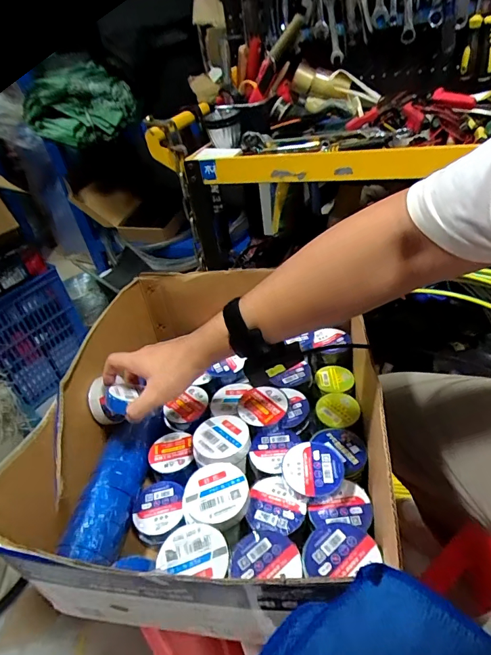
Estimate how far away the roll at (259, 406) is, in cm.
52.6
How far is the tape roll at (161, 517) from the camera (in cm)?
48.2
